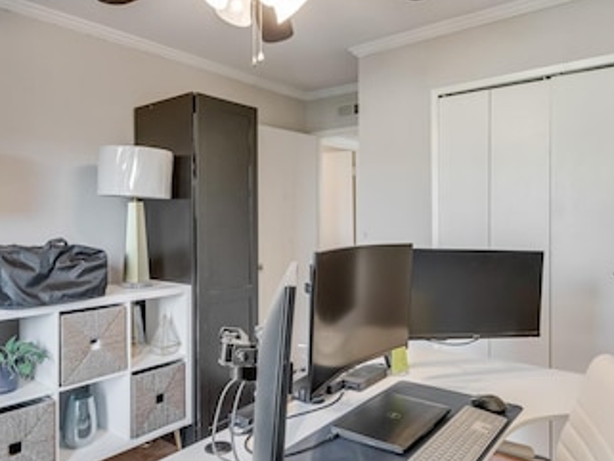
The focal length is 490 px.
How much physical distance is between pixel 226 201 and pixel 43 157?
1.05m

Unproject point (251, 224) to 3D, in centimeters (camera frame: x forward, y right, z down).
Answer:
(319, -37, -4)

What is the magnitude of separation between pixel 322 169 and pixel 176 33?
210 cm

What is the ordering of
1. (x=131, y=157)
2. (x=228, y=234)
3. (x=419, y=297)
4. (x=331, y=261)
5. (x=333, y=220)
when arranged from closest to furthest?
1. (x=331, y=261)
2. (x=419, y=297)
3. (x=131, y=157)
4. (x=228, y=234)
5. (x=333, y=220)

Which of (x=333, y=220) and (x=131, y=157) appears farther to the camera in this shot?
(x=333, y=220)

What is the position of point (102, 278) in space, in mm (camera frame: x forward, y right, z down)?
(2277, -974, 224)

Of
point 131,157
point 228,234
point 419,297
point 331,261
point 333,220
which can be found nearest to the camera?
point 331,261

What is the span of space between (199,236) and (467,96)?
5.84ft

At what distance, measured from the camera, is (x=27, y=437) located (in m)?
2.03

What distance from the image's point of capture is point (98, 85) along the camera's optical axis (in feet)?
9.51

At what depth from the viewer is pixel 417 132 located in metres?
3.12

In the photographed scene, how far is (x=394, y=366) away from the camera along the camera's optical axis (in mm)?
1866

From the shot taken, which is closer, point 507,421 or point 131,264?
point 507,421

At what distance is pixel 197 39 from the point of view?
308 cm

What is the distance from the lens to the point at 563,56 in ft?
8.64

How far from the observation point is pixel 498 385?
1.82 m

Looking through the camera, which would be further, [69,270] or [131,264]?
[131,264]

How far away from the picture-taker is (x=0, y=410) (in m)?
2.05

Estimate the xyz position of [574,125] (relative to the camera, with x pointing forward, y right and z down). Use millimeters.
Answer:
(2609, 1377, -549)

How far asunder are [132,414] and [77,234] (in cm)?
107

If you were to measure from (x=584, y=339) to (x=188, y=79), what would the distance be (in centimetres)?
292

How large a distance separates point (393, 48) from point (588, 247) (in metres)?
1.67

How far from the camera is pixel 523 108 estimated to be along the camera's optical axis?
276cm
